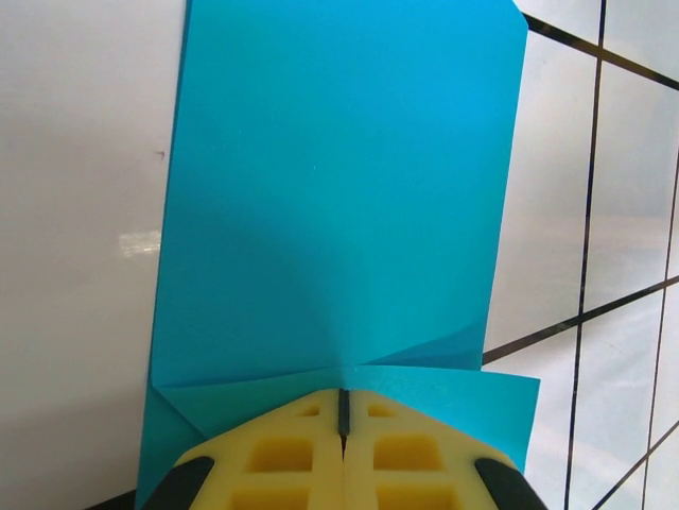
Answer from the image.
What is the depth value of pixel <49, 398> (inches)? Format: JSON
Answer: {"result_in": 2.4}
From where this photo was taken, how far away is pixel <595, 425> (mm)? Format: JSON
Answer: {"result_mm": 188}
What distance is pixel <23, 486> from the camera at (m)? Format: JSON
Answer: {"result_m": 0.061}
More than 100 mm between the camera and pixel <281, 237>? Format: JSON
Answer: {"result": false}
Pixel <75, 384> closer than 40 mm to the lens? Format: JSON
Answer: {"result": false}
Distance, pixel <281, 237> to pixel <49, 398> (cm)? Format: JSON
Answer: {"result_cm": 4.6}
